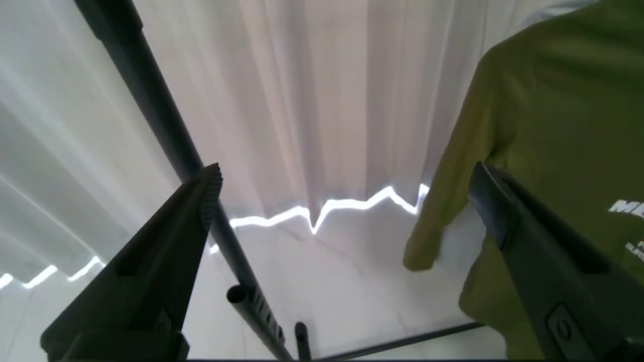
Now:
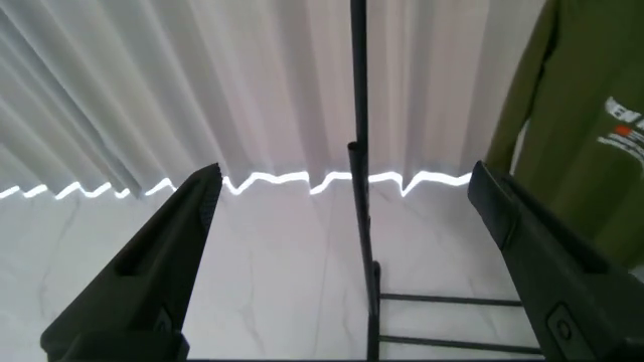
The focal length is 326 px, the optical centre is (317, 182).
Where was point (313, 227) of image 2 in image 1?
[222, 294]
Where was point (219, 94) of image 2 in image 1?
[57, 163]
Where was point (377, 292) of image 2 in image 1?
[308, 358]
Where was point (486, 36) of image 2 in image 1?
[370, 62]
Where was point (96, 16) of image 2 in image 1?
out of view
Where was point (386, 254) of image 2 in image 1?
[309, 309]
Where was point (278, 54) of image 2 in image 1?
[125, 111]
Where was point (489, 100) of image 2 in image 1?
[383, 123]
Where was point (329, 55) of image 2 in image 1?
[196, 101]
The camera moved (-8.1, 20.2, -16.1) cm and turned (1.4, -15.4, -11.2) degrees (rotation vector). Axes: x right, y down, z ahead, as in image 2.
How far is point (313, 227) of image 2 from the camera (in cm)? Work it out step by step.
In image 1: (222, 294)
Lens distortion: small
With the camera's turn undone = (222, 294) rotated by (-1.4, 15.4, 11.2) degrees = (292, 286)
Parallax in y = 286 - 227 = 59 px
Pixels from centre = 286 - 182 = 104 px
Depth = (focal length × move down - pixels from centre × move ahead) / parallax = (326 × 20.2 - 104 × (-16.1)) / 59 = (6585.2 - (-1674.4)) / 59 = 8259.6 / 59 = 140.0 cm
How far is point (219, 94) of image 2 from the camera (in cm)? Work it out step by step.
In image 1: (57, 163)
Lens distortion: small
With the camera's turn undone = (57, 163) rotated by (-1.4, 15.4, 11.2) degrees = (184, 138)
Parallax in y = 138 - 94 = 44 px
Pixels from centre = 138 - 182 = -44 px
Depth = (focal length × move down - pixels from centre × move ahead) / parallax = (326 × 20.2 - (-44) × (-16.1)) / 44 = (6585.2 - 708.4) / 44 = 5876.8 / 44 = 133.6 cm
